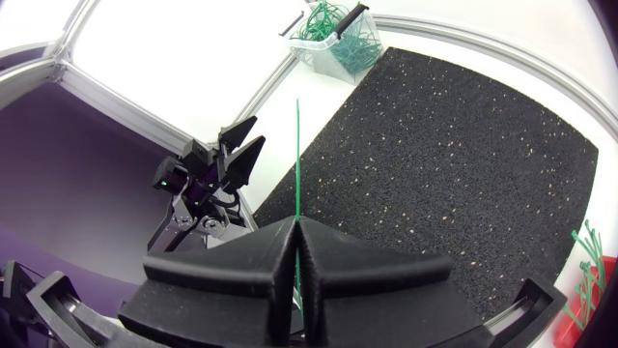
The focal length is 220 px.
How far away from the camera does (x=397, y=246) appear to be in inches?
12.51

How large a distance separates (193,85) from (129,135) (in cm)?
231.8

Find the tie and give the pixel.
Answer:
[298, 184]

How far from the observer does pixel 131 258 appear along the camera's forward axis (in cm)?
118.4

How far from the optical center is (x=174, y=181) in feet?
1.166

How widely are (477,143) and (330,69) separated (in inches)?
15.99

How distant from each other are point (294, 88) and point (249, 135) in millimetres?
225

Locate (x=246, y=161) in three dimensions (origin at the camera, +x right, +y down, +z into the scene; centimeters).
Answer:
(-8.9, -0.2, 36.2)

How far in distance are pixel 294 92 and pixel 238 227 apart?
1.496 ft

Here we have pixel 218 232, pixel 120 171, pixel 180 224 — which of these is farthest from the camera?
pixel 120 171

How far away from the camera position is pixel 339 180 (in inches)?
17.48

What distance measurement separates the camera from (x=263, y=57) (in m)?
0.737

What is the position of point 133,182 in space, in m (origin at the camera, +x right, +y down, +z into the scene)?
(-1.732, 0.199, 1.807)

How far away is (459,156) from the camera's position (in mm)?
306

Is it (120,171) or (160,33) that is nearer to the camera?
(160,33)

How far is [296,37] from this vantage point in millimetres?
564

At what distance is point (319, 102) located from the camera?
0.599 metres

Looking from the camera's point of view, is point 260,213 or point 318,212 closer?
point 318,212
